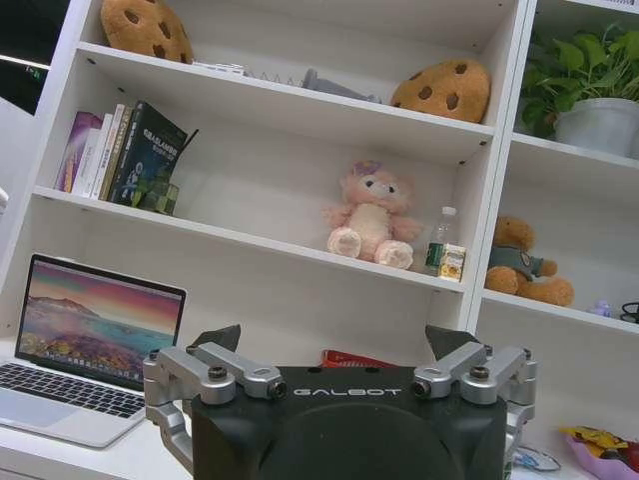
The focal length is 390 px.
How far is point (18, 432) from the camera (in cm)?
51.2
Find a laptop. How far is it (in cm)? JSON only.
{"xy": [85, 345], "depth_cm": 71.6}
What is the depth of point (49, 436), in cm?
51.5
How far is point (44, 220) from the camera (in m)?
0.906
